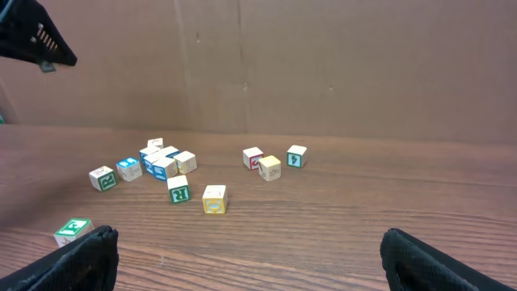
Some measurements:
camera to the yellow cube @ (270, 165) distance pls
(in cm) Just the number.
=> 44.2
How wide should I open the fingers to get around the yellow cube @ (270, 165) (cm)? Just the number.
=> 3.6
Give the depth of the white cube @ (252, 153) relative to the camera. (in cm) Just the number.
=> 48.2
